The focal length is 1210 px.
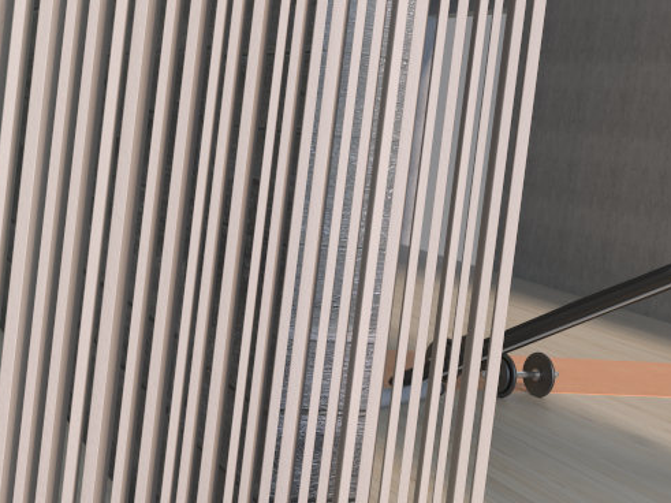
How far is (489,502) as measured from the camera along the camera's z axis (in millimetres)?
3339

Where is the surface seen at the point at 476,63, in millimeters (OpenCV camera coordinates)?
(188, -252, 1625)

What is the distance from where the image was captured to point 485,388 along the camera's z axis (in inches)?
67.2

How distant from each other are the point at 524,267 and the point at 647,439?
484 centimetres

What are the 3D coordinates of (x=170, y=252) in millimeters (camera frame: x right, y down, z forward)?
(-204, 1, 1489)

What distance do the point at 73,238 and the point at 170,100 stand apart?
0.70 ft

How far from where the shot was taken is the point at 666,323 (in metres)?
7.65

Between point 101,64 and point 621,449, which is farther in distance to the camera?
point 621,449

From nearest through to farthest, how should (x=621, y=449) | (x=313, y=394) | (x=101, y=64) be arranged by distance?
(x=101, y=64) → (x=313, y=394) → (x=621, y=449)

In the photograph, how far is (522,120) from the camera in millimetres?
1669

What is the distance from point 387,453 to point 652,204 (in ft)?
21.5

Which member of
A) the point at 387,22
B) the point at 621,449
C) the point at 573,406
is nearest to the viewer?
the point at 387,22

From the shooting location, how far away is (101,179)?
1440 mm

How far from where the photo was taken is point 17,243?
141 cm

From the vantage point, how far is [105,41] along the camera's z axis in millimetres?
1459

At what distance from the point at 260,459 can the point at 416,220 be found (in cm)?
72

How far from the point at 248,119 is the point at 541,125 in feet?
25.5

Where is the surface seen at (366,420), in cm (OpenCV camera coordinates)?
(4, 22, 164)

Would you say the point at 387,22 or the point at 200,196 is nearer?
the point at 200,196

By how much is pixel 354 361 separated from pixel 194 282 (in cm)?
25

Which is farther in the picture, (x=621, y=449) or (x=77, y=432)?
(x=621, y=449)

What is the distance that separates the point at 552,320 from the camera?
3872 mm

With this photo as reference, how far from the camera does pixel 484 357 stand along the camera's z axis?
4.18m
